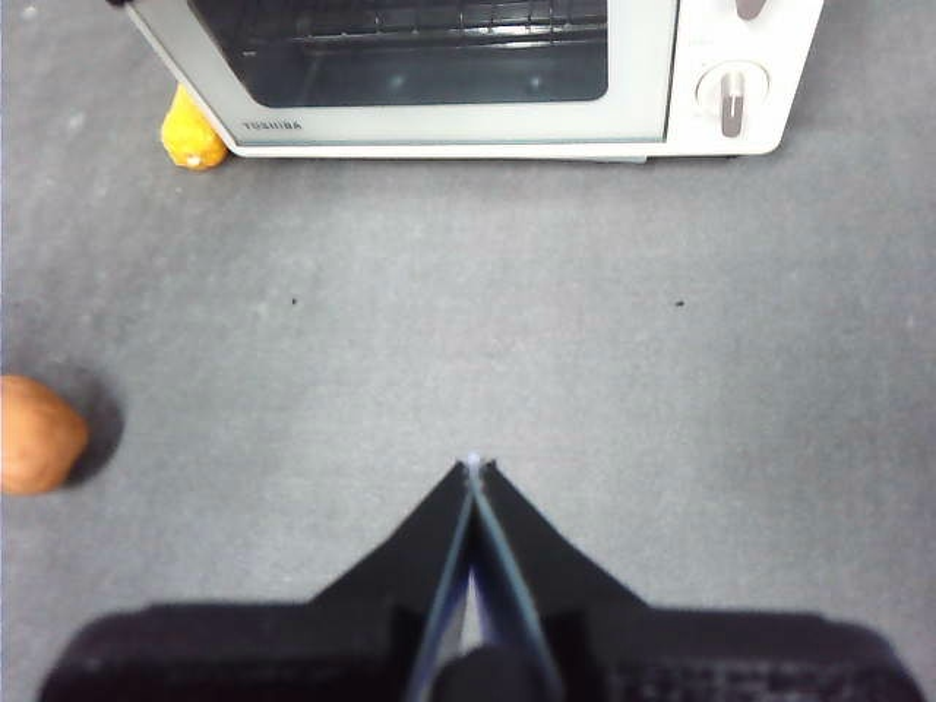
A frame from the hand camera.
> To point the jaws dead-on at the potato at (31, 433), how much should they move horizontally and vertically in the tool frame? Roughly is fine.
left 0.25 m and down 0.11 m
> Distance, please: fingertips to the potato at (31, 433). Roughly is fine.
0.35 m
